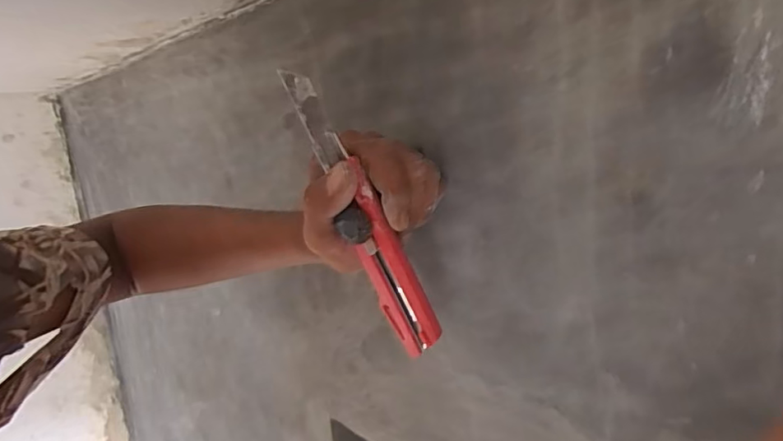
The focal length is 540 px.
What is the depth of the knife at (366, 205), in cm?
30.4
